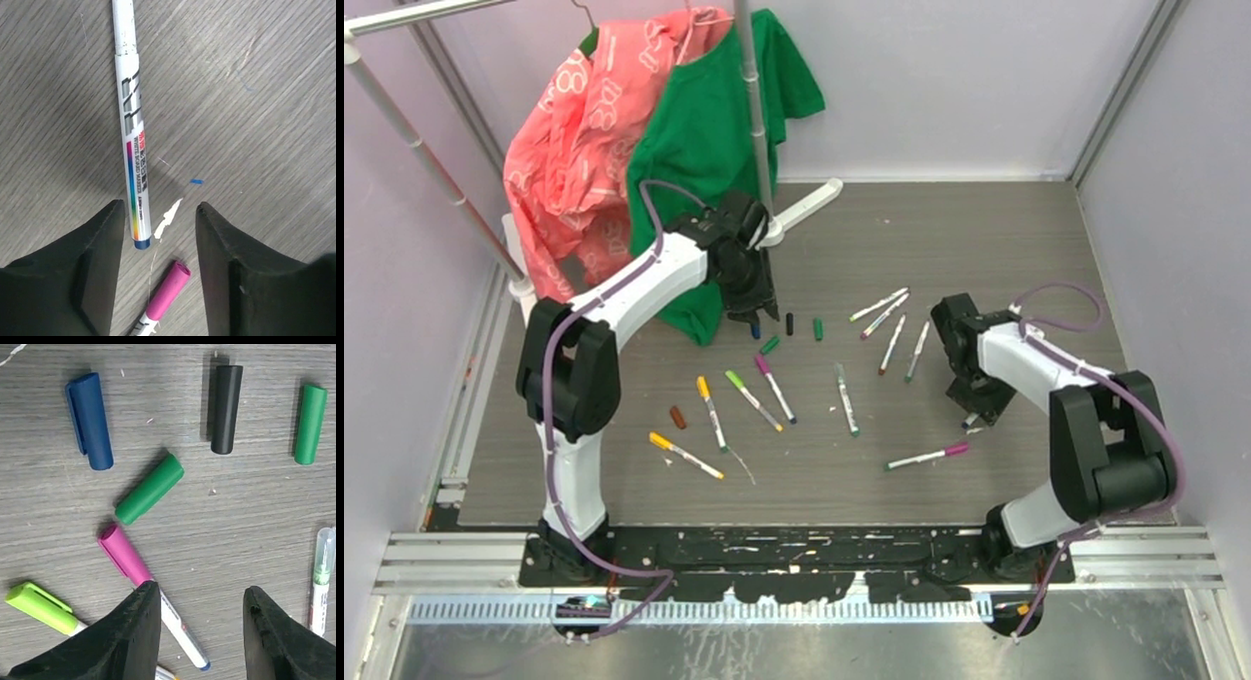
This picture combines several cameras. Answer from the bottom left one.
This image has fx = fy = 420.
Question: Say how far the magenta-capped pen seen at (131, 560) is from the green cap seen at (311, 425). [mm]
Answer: 117 mm.

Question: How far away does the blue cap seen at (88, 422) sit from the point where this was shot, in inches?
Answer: 6.9 in.

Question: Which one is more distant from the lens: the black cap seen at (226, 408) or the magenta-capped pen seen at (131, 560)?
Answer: The magenta-capped pen.

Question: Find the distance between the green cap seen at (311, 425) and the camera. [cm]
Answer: 21.5 cm.

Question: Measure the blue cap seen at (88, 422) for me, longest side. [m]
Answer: 0.041 m.

